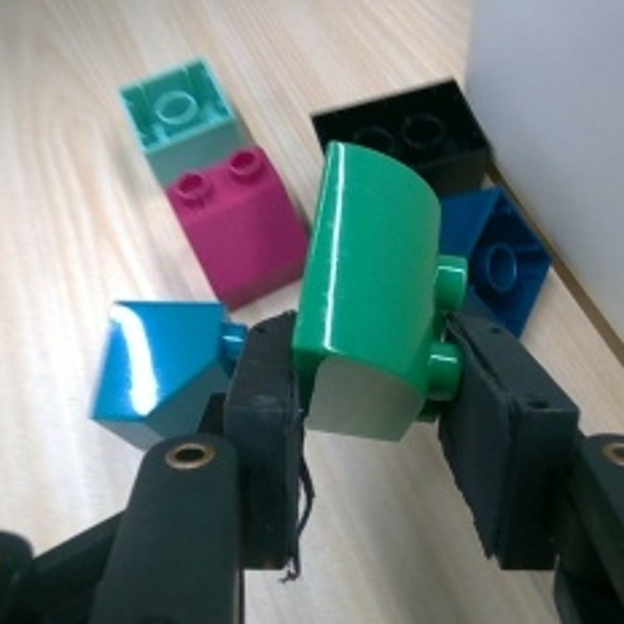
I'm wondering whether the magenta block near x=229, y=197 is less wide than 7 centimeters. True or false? True.
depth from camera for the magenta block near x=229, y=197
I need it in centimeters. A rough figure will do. 17
